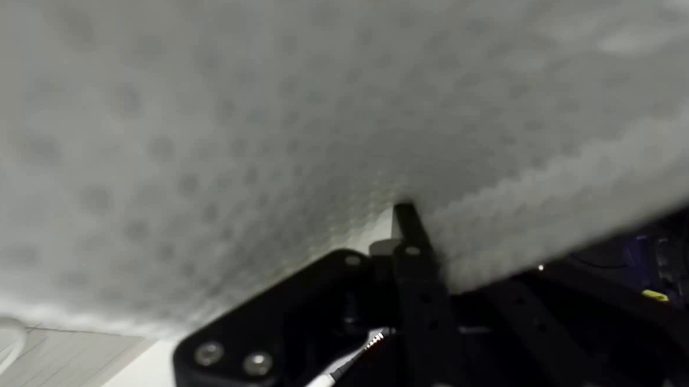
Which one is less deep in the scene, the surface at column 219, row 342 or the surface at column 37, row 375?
the surface at column 219, row 342
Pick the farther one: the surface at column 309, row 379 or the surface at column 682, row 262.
the surface at column 682, row 262
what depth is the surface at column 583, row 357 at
78 millimeters
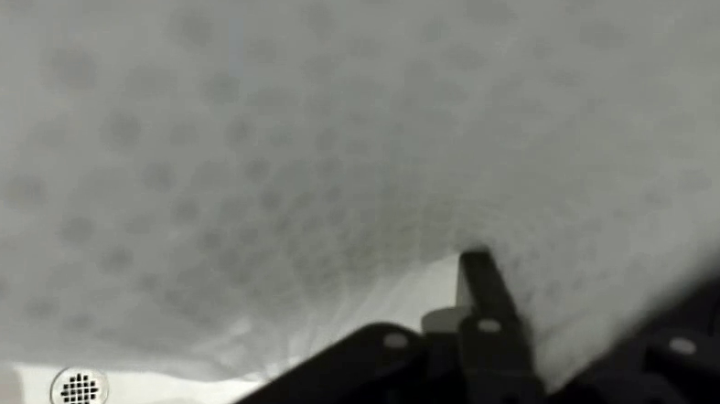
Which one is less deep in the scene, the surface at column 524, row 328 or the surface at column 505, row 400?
the surface at column 505, row 400
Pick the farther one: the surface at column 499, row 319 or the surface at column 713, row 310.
the surface at column 713, row 310
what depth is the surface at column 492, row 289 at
144 millimeters
